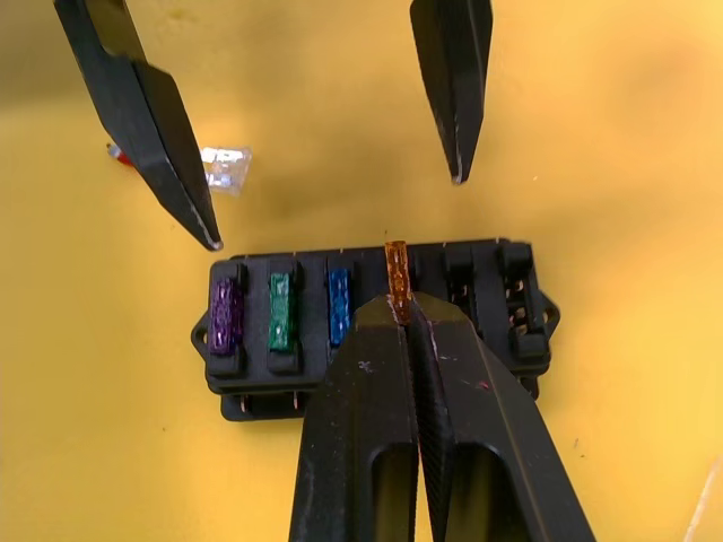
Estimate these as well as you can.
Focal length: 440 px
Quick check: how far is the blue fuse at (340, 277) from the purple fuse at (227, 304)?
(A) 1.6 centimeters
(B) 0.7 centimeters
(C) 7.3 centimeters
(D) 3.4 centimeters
D
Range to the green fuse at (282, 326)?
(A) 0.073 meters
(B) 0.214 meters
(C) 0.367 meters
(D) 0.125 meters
D
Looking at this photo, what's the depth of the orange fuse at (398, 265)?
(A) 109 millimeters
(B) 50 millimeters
A
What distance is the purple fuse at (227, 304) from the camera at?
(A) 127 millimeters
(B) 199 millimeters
A
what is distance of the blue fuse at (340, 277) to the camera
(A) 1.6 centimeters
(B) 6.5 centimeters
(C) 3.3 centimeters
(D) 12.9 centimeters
D
